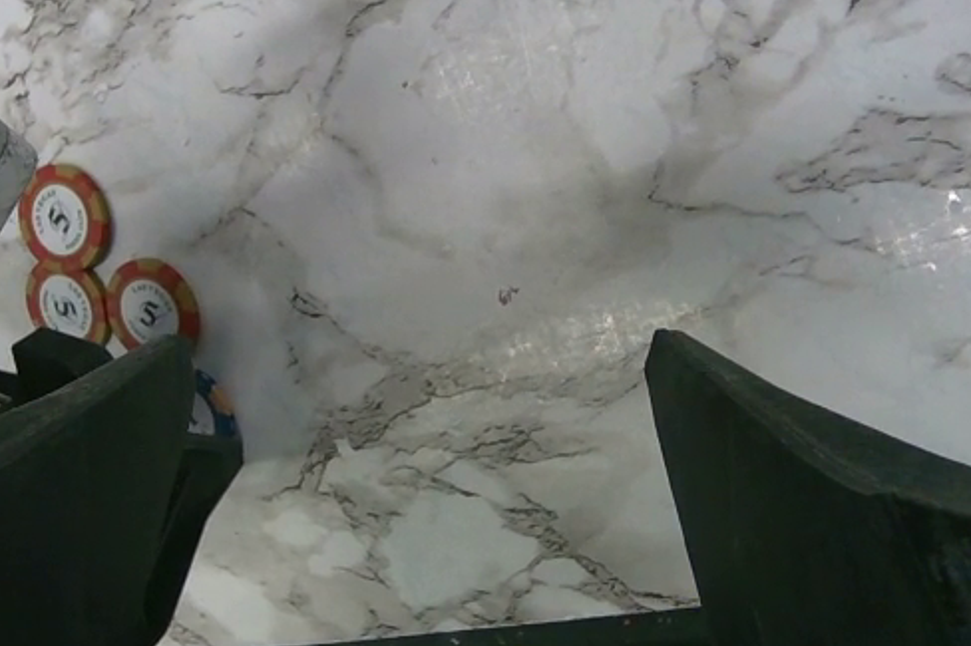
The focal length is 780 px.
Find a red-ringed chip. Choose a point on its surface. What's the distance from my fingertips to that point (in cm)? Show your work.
Where the fingertips would meet: at (418, 354), depth ~ 14.9 cm
Red-ringed chip: at (62, 211), depth ~ 28.1 cm
Forward = object depth - fingertip depth = 28.1 - 14.9 = 13.2 cm
Right of the fingertips ~ -13.4 cm
Down from the fingertips ~ -3.4 cm
Distance = sqrt(forward**2 + right**2 + down**2) = sqrt(13.2**2 + (-13.4)**2 + (-3.4)**2) = 19.1 cm
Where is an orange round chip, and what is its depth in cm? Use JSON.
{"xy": [62, 297], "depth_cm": 29.3}
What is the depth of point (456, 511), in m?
0.254
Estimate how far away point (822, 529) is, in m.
0.079
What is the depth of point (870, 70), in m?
0.182
